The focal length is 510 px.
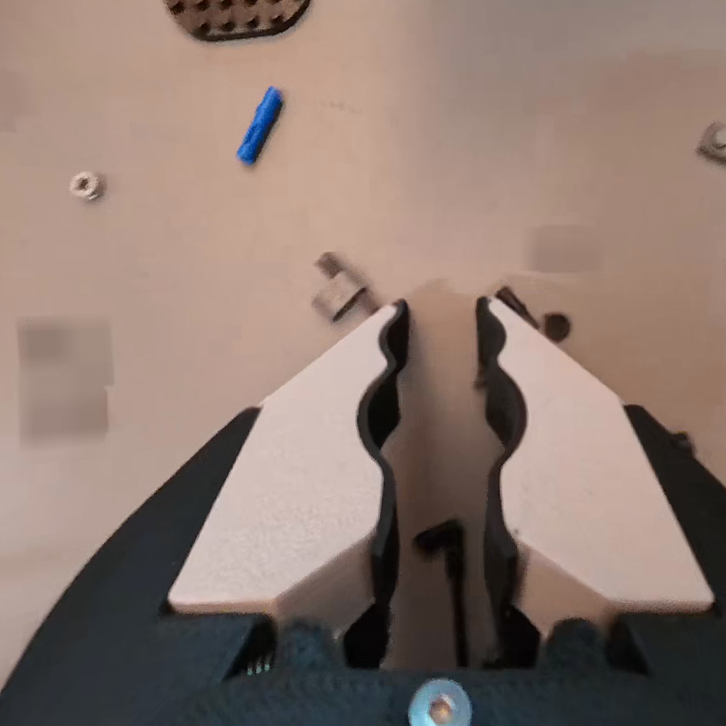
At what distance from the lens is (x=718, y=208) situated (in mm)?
135

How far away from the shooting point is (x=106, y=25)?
183mm

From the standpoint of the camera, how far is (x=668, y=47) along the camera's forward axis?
0.465 feet

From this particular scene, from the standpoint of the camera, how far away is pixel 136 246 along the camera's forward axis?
6.91 inches

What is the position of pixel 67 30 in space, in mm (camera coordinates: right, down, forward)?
(-93, -110, 186)

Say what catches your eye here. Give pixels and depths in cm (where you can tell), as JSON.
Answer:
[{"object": "black pin", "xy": [517, 305]}, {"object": "dark wedge plate", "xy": [239, 12], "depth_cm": 17.0}]

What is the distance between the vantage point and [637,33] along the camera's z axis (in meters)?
0.144

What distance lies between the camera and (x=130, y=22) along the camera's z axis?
18.1 centimetres

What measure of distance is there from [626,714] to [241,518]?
0.176 feet

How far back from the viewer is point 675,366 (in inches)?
5.34

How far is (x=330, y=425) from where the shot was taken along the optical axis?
92 millimetres

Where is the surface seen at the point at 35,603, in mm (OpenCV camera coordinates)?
(-94, 72, 174)
